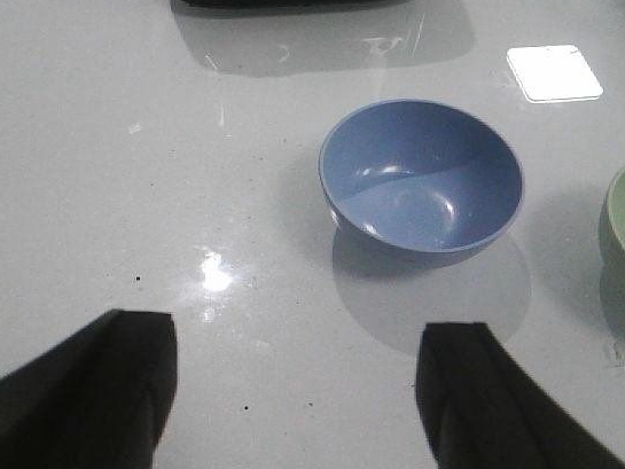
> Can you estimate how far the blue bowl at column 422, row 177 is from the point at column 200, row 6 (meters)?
0.289 meters.
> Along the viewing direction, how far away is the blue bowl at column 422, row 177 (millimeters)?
432 millimeters.
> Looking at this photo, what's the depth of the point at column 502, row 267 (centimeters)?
39.3 centimeters.
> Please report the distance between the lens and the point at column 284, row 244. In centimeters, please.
40.0 centimeters.
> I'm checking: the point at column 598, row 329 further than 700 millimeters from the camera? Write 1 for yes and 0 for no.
0
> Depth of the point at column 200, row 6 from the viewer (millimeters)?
549 millimeters.
